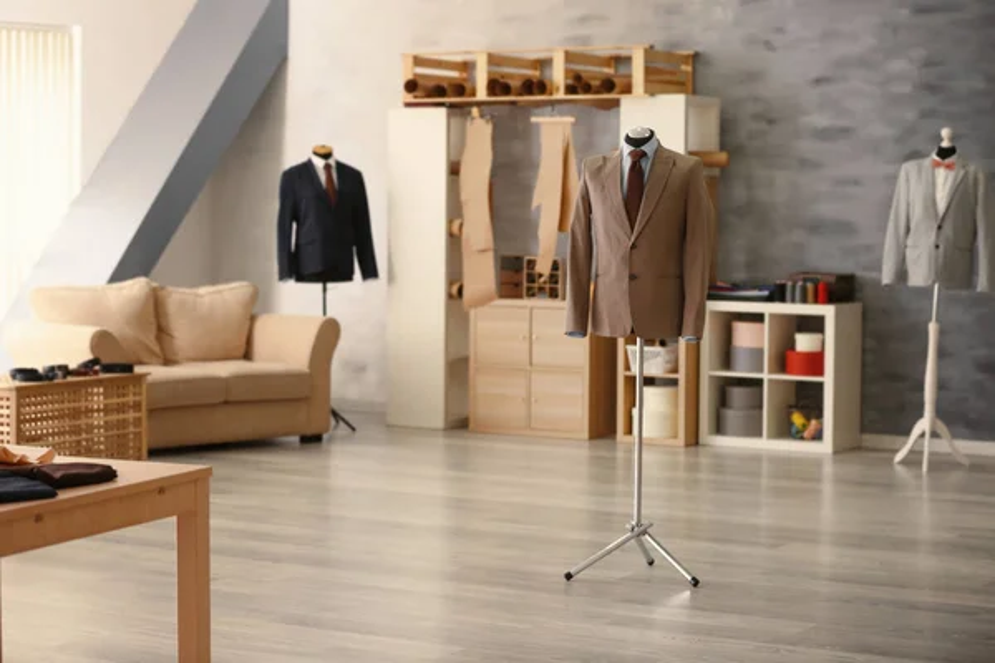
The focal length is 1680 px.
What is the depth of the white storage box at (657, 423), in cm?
928.9
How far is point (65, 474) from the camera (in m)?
4.04
